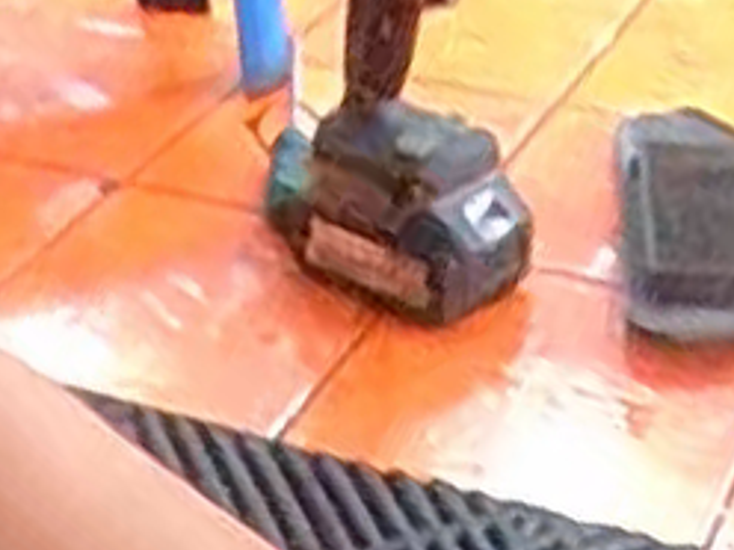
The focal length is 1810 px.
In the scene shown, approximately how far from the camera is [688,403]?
2.833 feet

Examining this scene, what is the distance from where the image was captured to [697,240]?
94.5 cm

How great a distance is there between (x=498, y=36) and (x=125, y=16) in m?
0.32

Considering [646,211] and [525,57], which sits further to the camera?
[525,57]

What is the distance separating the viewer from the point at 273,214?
3.296 feet

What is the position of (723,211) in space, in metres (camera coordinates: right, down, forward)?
(0.187, -0.034, 0.964)

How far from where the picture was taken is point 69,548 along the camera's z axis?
0.24 metres

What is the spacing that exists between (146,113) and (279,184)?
0.574 feet

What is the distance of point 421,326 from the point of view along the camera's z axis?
3.036 feet

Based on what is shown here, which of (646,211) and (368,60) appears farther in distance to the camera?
(646,211)

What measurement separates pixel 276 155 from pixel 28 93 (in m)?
0.22

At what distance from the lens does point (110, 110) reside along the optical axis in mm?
1151

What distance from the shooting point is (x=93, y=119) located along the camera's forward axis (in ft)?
3.71

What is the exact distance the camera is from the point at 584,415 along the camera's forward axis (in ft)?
2.87

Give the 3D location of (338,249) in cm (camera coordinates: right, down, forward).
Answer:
(-1.5, -1.3, 94.2)

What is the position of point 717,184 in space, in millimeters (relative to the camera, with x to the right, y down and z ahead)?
(189, -49, 992)

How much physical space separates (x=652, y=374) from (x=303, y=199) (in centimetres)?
20.5

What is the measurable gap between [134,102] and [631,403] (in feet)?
1.44

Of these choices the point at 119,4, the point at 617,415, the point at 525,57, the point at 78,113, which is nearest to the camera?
the point at 617,415

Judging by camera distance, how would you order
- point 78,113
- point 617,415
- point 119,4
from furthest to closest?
point 119,4, point 78,113, point 617,415

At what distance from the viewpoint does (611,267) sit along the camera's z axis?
964mm

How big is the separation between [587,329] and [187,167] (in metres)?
0.28

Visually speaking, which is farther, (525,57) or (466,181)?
(525,57)
